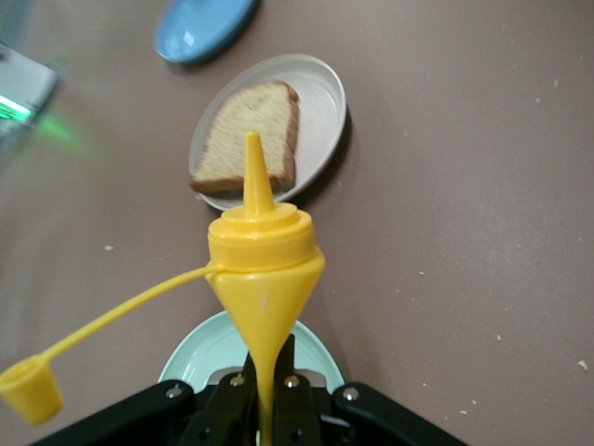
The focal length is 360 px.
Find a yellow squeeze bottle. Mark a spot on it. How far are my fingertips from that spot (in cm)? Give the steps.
Where the fingertips would meet: pixel (275, 355), depth ≈ 16.4 cm
Yellow squeeze bottle: pixel (269, 257), depth ≈ 11.3 cm
Ahead = object depth − fingertip depth = 11.3 − 16.4 = -5.1 cm
Right of the fingertips ≈ 0.1 cm
Down from the fingertips ≈ -4.9 cm
Straight-line distance = √(ahead² + right² + down²) = √((-5.1)² + 0.1² + (-4.9)²) = 7.1 cm
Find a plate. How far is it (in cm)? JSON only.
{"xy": [318, 87], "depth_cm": 40.0}
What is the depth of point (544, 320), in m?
0.236
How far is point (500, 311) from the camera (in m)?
0.250
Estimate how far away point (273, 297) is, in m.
0.114
